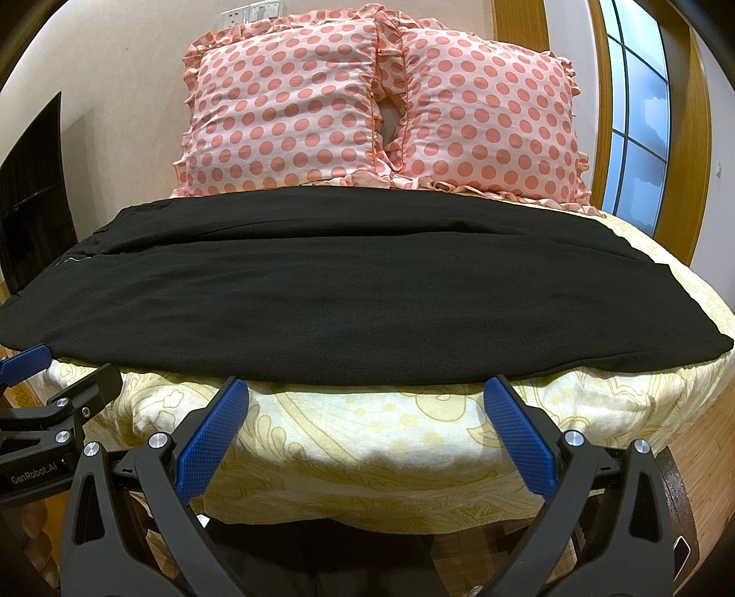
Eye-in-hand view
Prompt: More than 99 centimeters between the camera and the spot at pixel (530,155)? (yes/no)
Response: No.

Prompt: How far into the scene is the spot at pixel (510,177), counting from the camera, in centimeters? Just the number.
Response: 44.0

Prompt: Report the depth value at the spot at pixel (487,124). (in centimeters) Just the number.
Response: 40.4

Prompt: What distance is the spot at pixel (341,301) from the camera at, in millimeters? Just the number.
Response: 165

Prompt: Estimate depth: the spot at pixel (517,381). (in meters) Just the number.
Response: 0.113

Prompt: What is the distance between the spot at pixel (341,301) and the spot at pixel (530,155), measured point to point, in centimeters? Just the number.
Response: 48.0

